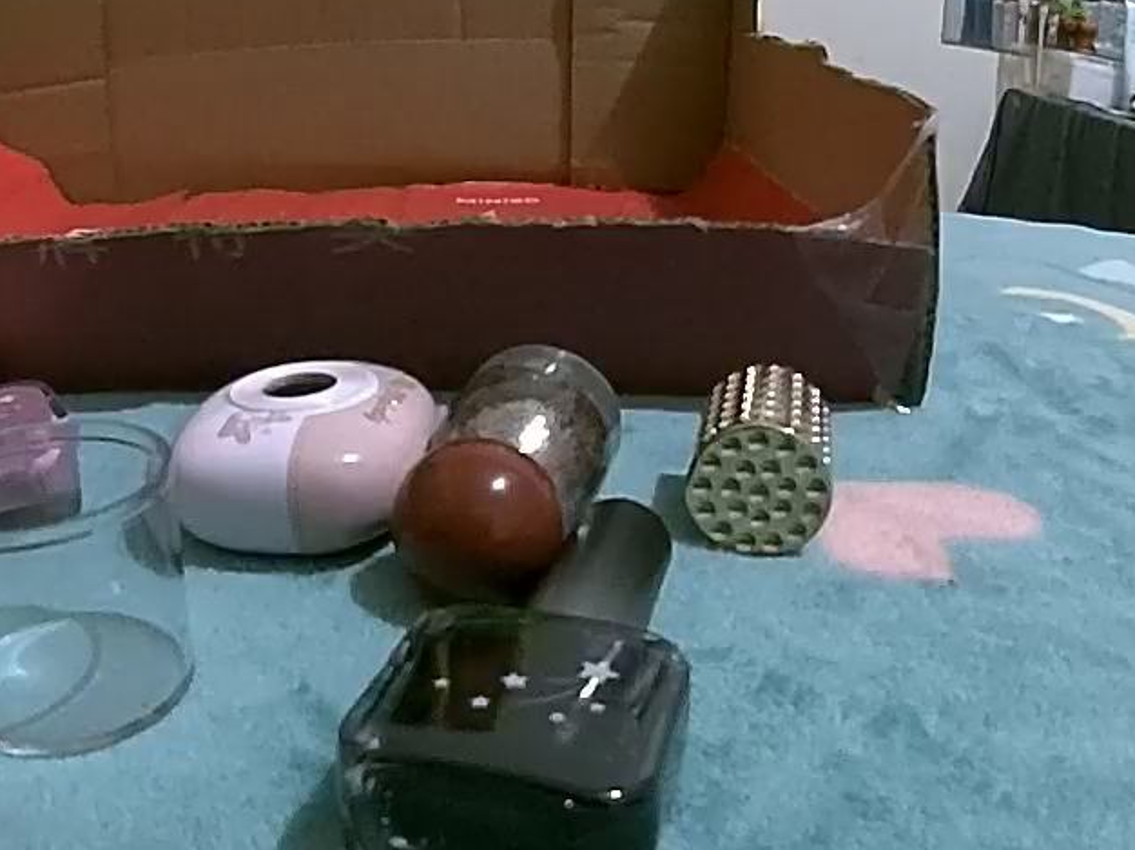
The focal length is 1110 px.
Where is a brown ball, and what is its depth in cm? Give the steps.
Position in the image: (481, 519)
Edges: (394, 519), (564, 519)
Size in pixels = 564 - 394 = 170 px
Physical size ≈ 2.5 cm
Distance = focal length * physical size / size in pixels = 1110 * 2.5 / 170 = 16.3 cm
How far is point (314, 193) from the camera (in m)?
0.47
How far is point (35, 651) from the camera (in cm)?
12.8
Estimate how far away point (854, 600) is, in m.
0.17
